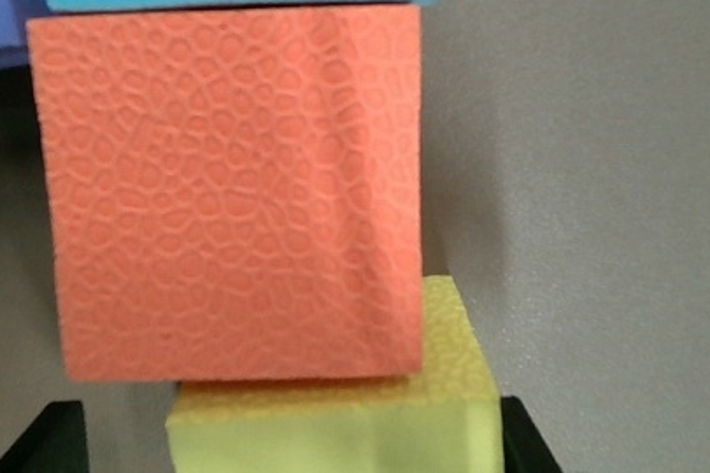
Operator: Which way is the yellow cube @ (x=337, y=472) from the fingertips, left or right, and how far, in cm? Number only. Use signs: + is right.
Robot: 1.1
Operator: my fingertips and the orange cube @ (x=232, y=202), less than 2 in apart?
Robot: no
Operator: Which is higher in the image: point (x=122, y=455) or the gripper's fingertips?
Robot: the gripper's fingertips
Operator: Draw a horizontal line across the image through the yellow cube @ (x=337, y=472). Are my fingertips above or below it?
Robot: above
